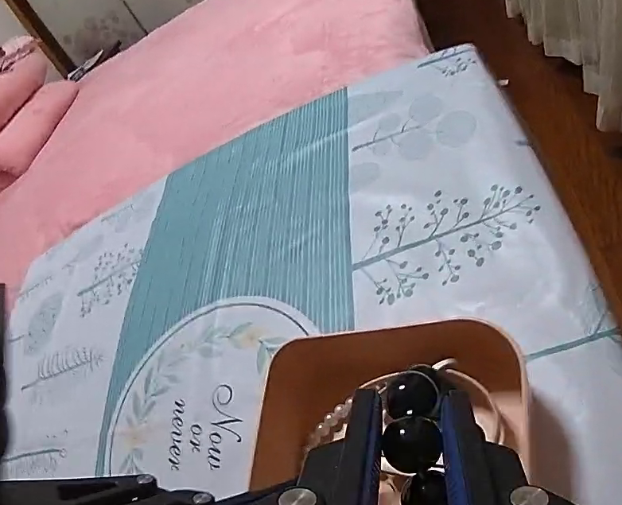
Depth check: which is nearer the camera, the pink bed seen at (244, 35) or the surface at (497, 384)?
The surface at (497, 384), by the look of it.
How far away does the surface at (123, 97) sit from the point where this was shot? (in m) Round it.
1.49 m.
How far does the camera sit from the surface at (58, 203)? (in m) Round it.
The depth is 1.17 m.
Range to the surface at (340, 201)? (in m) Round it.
It's roughly 0.38 m from the lens.
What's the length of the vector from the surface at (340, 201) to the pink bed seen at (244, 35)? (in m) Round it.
Close to 1.03 m.
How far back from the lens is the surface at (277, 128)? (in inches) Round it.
I'd say 20 in.
